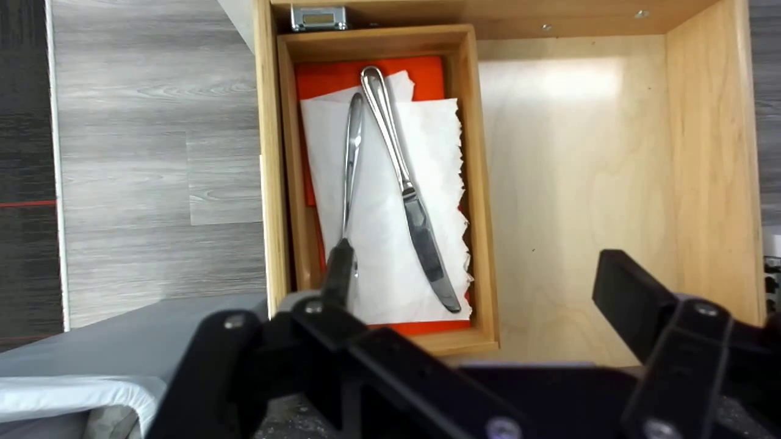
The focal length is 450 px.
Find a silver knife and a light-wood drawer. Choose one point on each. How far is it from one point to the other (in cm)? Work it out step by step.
Silver knife: at (396, 158), depth ≈ 38.9 cm
Light-wood drawer: at (573, 183), depth ≈ 42.2 cm
Offset across the image ≈ 16.8 cm
Depth offset = 42.2 - 38.9 = 3.3 cm
Distance = √(offset across the image² + depth offset²) = √(16.8² + 3.3²) = 17.1 cm
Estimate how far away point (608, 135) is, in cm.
42.5
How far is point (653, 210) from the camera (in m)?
0.43
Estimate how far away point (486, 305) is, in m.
0.37
